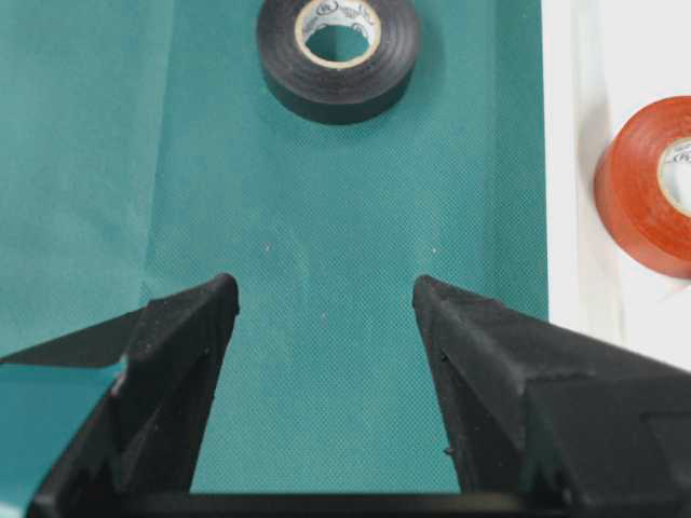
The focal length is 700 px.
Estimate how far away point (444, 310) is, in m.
0.13
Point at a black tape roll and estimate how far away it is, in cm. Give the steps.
Position in the image: (329, 92)
Edges: (261, 62), (414, 62)
Size in the image = 414 - 261 = 153 px
Real size: about 6.4 cm
Distance from the camera = focal length * real size / size in the image = 700 * 6.4 / 153 = 29.3 cm
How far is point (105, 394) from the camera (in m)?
0.09
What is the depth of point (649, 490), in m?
0.08
